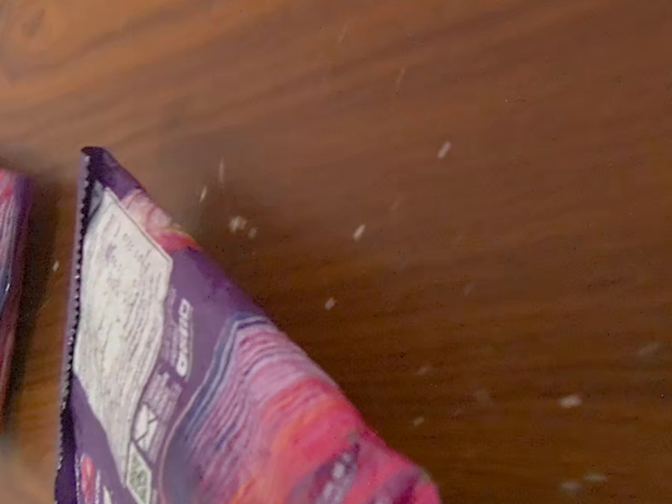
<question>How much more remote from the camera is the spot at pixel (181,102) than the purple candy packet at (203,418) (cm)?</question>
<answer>7.2 cm</answer>
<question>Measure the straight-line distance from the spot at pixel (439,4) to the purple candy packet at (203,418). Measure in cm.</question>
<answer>10.4 cm</answer>
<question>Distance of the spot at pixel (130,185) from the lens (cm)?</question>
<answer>15.6 cm</answer>
